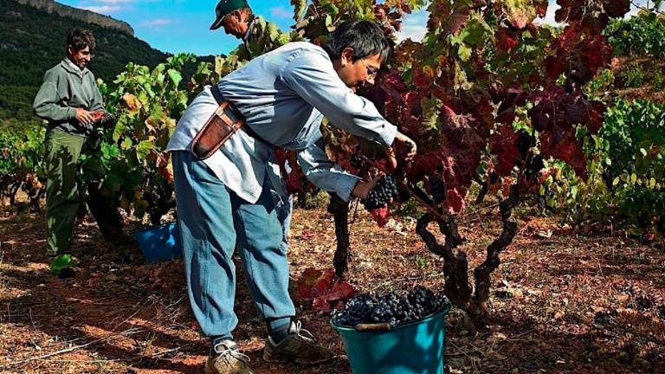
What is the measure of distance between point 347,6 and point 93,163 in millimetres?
2880

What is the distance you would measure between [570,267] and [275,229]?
226cm

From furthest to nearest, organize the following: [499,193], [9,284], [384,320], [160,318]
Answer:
[499,193]
[9,284]
[160,318]
[384,320]

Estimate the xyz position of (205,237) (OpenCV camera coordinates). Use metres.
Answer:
(-0.56, 0.22, 3.11)

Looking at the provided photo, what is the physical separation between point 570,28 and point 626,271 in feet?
6.85

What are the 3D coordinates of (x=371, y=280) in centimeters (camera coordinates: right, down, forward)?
(25, 61, 455)

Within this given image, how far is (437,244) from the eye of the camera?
3355mm

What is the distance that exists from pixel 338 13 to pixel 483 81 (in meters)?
1.25

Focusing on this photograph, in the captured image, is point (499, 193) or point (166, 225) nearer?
point (166, 225)

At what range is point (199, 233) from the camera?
311cm

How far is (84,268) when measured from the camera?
580cm

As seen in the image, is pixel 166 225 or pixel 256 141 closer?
pixel 256 141

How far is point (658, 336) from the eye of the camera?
10.6 ft

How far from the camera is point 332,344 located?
11.6ft

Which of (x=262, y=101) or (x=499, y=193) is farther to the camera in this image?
(x=499, y=193)

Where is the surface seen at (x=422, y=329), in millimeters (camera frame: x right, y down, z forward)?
(323, 513, 2543)

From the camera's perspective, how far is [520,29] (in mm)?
3111

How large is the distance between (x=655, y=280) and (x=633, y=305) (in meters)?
0.64

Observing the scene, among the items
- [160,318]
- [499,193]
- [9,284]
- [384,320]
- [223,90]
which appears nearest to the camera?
[384,320]

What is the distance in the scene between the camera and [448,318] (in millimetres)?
3582

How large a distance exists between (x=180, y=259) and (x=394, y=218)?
239 centimetres

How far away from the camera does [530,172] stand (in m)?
3.26

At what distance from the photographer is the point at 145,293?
489 centimetres
